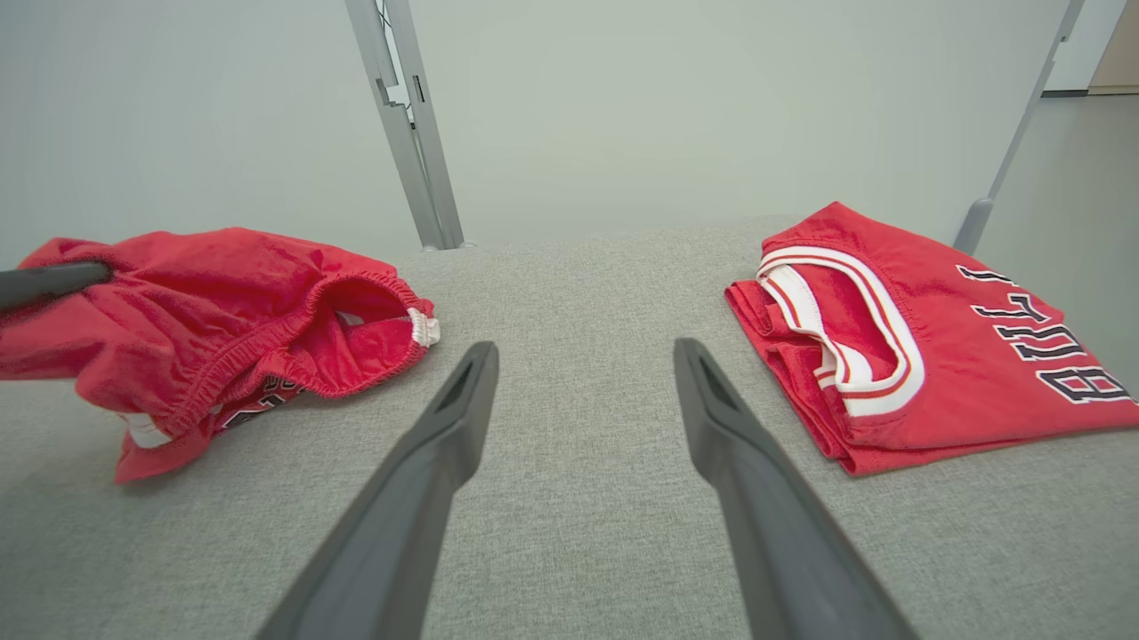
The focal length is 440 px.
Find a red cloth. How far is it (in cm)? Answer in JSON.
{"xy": [243, 316], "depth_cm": 25.1}
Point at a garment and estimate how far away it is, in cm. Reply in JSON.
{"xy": [927, 361], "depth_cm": 24.3}
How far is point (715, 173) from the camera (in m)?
0.724
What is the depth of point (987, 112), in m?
0.685
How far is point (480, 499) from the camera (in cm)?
21.9
